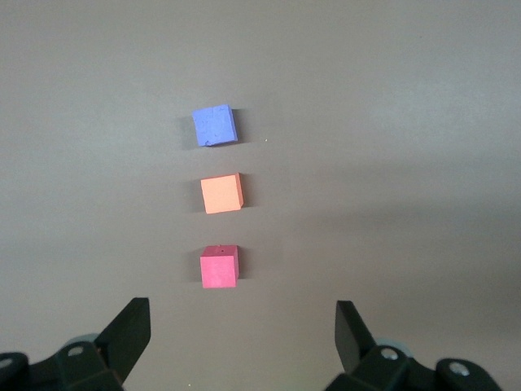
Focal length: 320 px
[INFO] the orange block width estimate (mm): 68
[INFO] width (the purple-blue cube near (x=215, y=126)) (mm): 64
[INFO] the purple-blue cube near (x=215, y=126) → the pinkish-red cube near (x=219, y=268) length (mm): 245
